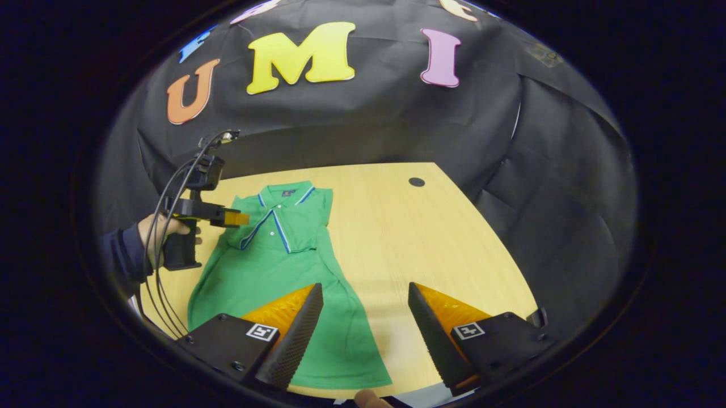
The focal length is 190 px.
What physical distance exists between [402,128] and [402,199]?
0.992ft

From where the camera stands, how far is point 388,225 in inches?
16.41

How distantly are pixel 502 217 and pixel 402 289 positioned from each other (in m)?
0.81

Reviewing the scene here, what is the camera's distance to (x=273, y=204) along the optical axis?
47.0cm

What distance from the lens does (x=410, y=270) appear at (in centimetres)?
31.8

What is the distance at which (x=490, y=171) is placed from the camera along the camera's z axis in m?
0.70

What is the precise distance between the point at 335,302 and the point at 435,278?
187 mm

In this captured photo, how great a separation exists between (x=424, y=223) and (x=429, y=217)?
0.03 m

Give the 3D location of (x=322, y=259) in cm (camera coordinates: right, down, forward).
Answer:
(-7.9, 11.1, 33.0)

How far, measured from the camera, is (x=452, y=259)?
331 mm

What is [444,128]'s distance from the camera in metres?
0.57

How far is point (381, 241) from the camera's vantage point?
377 mm

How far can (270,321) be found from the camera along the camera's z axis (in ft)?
0.25

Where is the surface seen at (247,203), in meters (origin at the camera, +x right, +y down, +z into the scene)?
(-0.355, -0.019, 0.474)

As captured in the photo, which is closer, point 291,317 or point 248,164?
point 291,317

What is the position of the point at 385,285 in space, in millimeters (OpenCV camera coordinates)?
(38, 153, 291)

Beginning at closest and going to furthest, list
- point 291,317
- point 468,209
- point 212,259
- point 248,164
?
1. point 291,317
2. point 212,259
3. point 468,209
4. point 248,164

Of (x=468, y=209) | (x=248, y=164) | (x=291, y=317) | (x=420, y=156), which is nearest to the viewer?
(x=291, y=317)

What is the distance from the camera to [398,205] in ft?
1.56

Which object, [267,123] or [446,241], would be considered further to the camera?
[267,123]

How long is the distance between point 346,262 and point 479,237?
1.054ft

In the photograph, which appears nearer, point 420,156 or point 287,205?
point 287,205

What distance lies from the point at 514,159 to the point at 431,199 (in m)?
0.54
